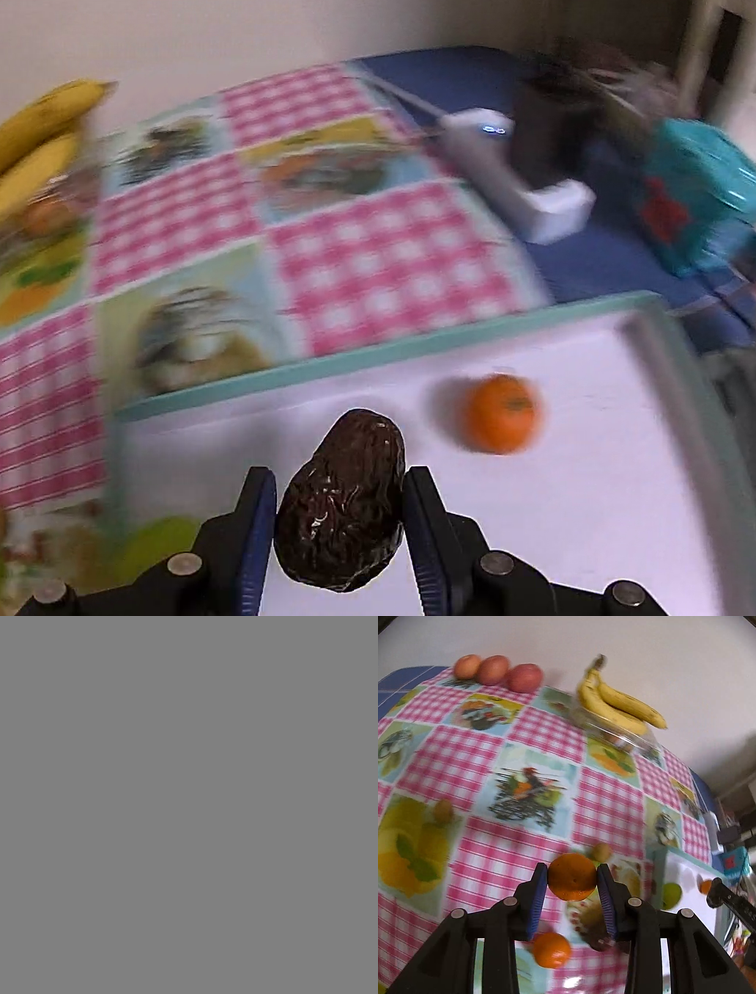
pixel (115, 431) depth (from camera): 0.176 m
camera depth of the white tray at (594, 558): 0.161 m
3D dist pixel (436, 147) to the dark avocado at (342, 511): 0.282 m
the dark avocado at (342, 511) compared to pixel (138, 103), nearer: the dark avocado at (342, 511)
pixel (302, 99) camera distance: 0.374 m
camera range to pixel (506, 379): 0.182 m
